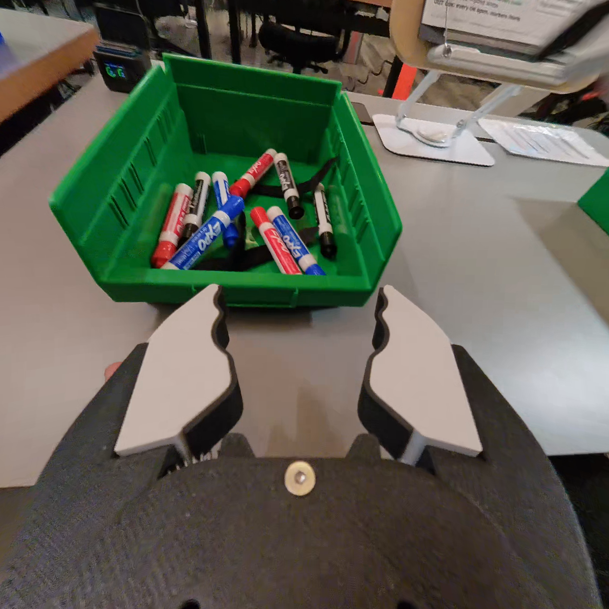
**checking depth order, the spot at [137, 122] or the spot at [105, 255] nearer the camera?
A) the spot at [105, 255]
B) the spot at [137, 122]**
A) the spot at [105, 255]

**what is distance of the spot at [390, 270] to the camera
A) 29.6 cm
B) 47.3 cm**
A) 29.6 cm

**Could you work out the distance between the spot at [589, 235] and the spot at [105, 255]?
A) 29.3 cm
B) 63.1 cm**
B) 63.1 cm

